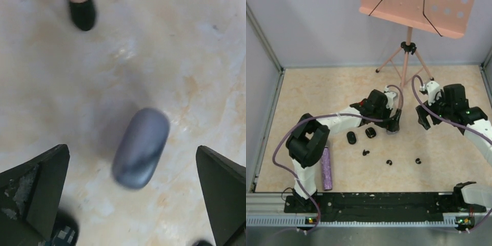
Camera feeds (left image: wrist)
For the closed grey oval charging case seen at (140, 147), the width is 3.1 cm.
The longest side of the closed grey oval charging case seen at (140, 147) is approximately 6.2 cm.
